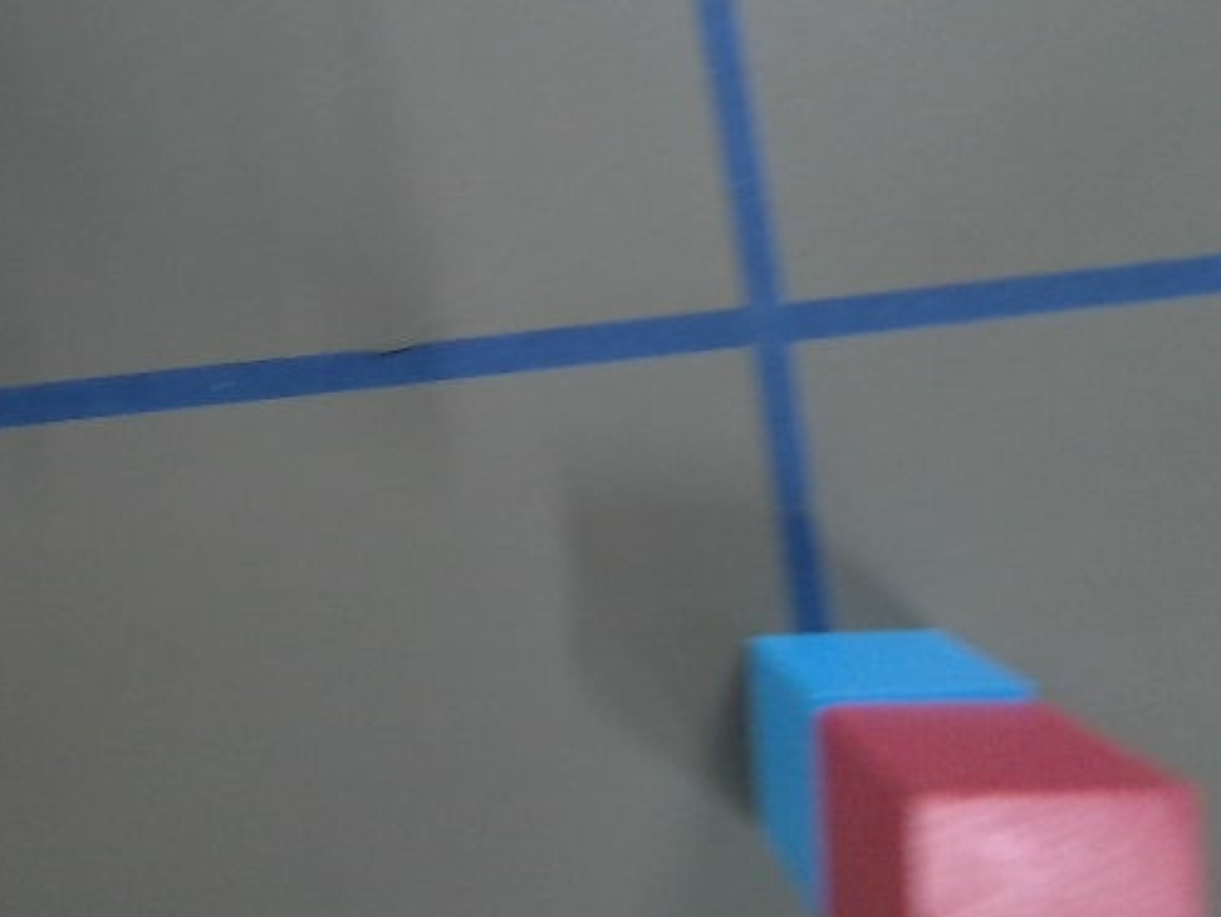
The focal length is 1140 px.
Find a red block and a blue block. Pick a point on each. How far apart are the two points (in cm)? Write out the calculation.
Red block: at (969, 812), depth ≈ 18.5 cm
Blue block: at (800, 675), depth ≈ 25.5 cm
Gap across the image ≈ 1.0 cm
Depth gap = 25.5 − 18.5 = 7.0 cm
Total distance = √(gap across the image² + depth gap²) = √(1.0² + 7.0²) = 7.1 cm
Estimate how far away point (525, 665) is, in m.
0.286
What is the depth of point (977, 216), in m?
0.288
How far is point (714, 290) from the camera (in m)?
0.287
